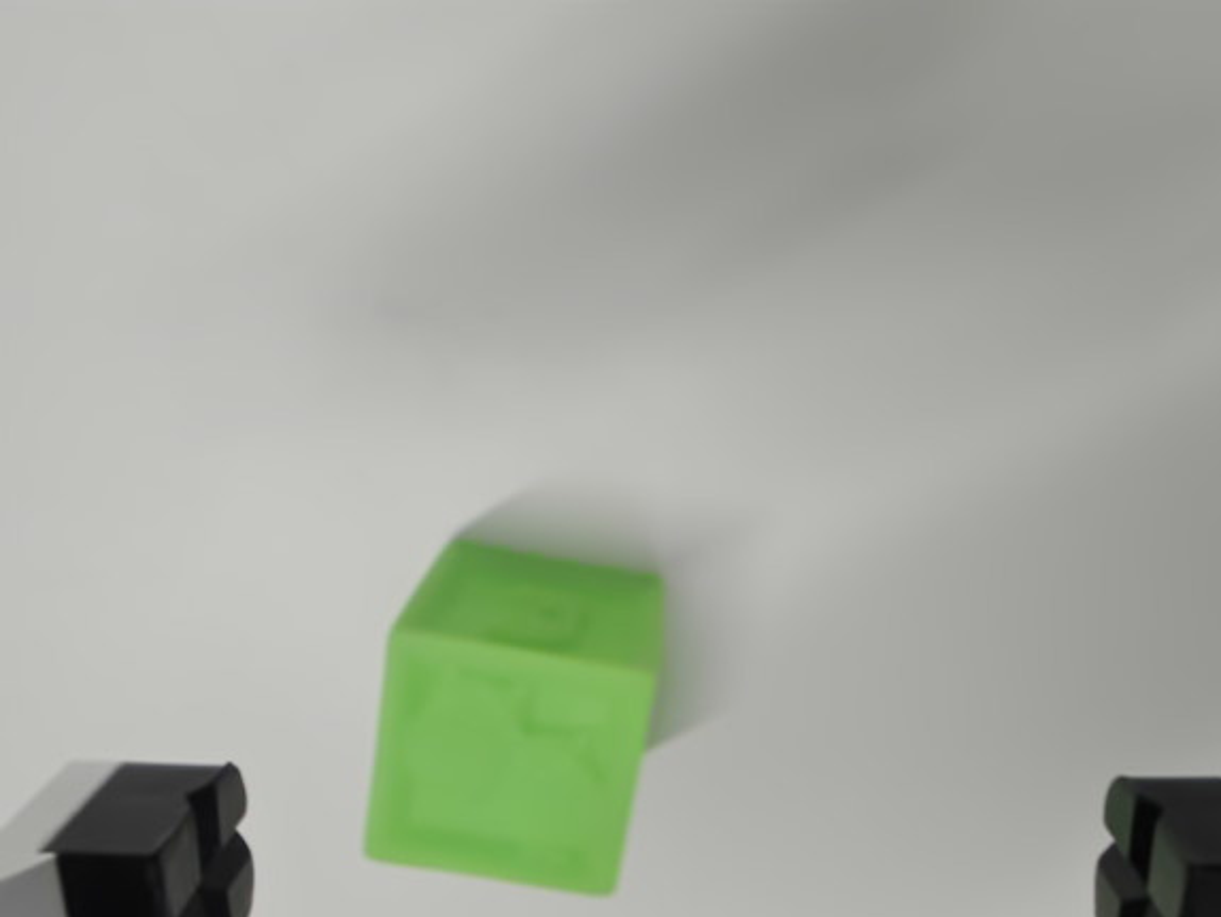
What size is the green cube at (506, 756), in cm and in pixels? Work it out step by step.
True size ≈ 7.4 cm
Endpoints: (485, 874), (542, 558)
Size in the image = √((542 - 485)² + (874 - 558)²) = 321 px
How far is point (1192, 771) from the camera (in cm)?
28.4
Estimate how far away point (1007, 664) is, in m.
0.276
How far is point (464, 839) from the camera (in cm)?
23.4
